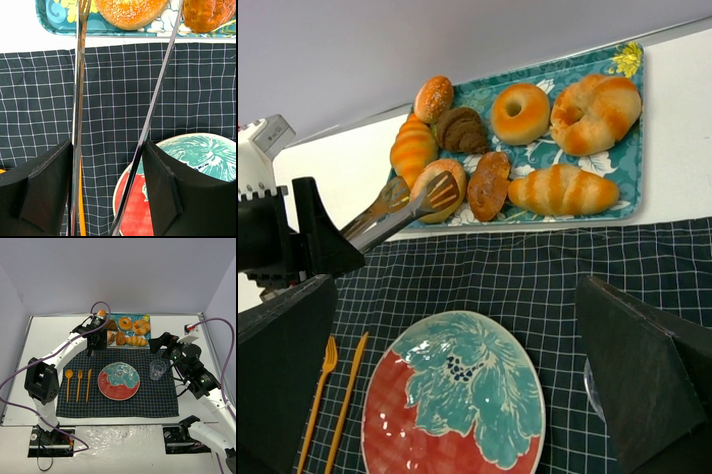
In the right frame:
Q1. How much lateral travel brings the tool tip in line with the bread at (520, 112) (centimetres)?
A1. right by 8.8

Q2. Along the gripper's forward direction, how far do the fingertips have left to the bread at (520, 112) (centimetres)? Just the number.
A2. 38.2

